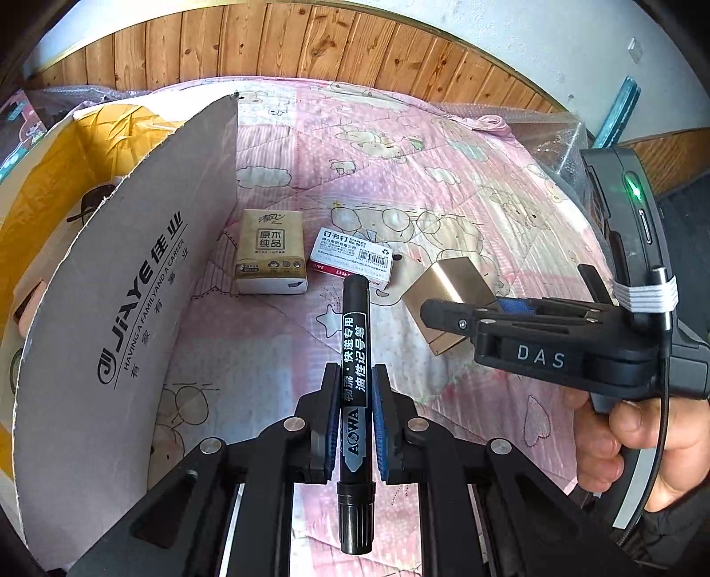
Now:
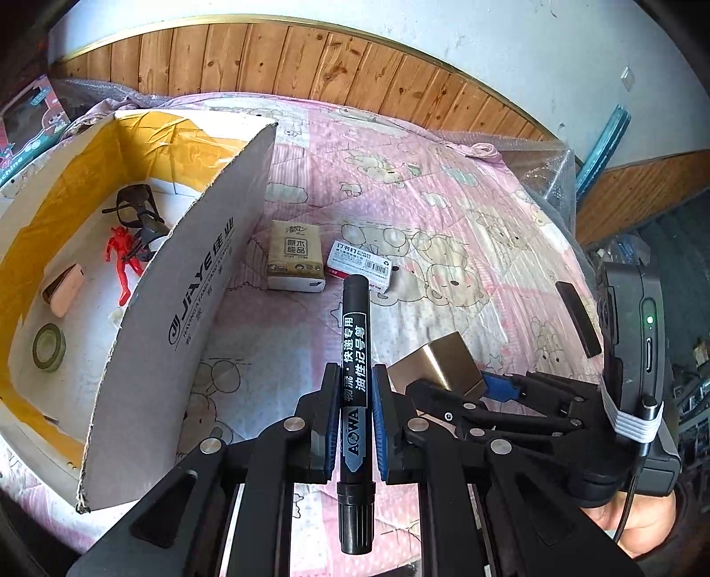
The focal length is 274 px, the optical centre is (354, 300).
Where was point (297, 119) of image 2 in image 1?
[283, 98]
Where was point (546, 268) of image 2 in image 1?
[567, 249]
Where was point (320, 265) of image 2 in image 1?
[300, 260]
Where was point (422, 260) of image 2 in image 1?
[430, 246]
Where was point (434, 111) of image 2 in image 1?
[434, 83]
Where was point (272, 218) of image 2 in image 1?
[246, 206]
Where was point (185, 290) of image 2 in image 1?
[114, 316]
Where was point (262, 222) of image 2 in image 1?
[236, 212]
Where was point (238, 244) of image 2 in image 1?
[198, 239]
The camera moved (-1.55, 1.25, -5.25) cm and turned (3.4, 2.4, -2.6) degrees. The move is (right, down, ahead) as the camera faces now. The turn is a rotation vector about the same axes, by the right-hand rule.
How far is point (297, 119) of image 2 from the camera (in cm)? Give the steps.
Match in image 1: (283, 98)
Lens distortion: too large to triangulate
Depth ≈ 45.8 cm
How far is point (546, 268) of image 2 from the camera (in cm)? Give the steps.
Match in image 1: (567, 249)
Lens distortion: too large to triangulate
Depth ≈ 45.3 cm
